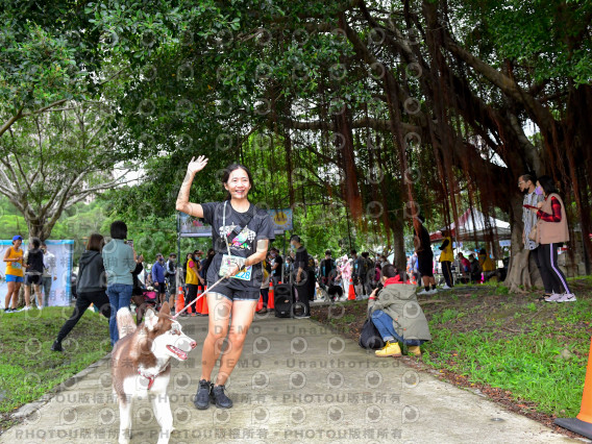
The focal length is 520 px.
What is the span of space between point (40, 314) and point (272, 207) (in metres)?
5.34

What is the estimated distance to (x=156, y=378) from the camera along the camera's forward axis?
9.10 feet

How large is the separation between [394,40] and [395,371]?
618 cm

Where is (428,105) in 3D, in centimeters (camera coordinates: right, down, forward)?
(221, -193, 860)

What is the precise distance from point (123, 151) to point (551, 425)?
1260cm

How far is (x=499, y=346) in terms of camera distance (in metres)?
5.23

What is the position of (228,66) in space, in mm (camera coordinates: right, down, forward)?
(-824, -1913, 6399)

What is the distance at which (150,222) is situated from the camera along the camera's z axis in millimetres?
26734

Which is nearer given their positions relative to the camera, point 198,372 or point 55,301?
point 198,372

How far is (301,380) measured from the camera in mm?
4402

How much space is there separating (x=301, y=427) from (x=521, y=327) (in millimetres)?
3721

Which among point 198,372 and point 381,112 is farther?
point 381,112

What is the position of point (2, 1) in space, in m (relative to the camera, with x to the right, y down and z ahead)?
(-2.90, -2.18, 5.21)

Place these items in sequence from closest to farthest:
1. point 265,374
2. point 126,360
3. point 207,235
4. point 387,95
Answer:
point 126,360 → point 265,374 → point 387,95 → point 207,235

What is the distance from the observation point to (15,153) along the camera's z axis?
48.7 ft

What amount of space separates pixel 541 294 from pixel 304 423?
6077 millimetres

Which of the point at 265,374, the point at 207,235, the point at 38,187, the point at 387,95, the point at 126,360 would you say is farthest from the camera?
the point at 38,187

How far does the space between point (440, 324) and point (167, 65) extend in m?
5.36

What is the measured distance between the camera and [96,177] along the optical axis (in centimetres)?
1861

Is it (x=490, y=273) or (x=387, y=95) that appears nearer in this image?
(x=387, y=95)

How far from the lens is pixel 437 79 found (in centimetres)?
801

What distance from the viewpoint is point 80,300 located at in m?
6.61

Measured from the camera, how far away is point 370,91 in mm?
8802
